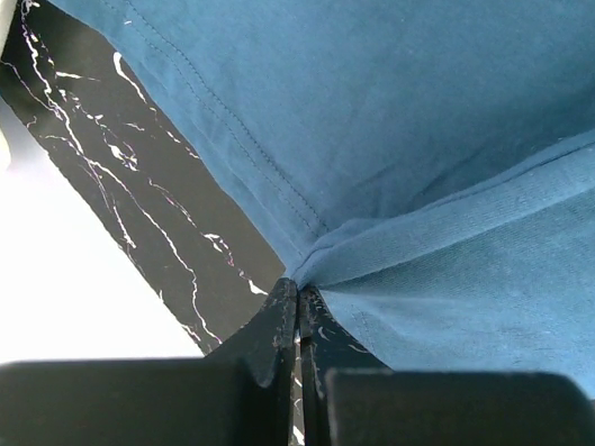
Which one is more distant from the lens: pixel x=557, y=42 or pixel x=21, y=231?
pixel x=21, y=231
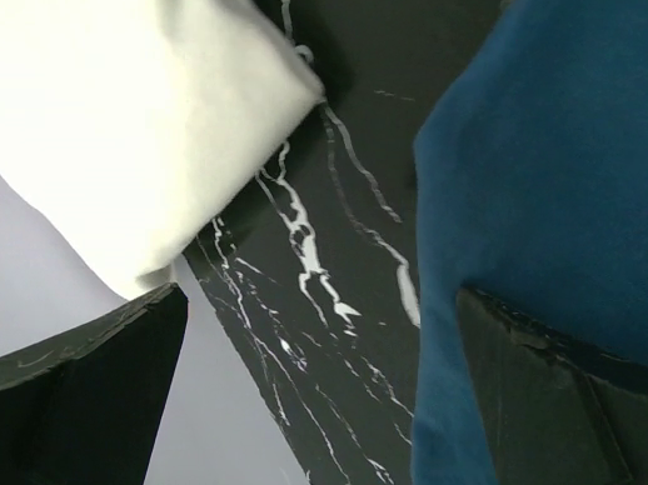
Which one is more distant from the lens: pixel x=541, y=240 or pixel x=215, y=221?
pixel x=215, y=221
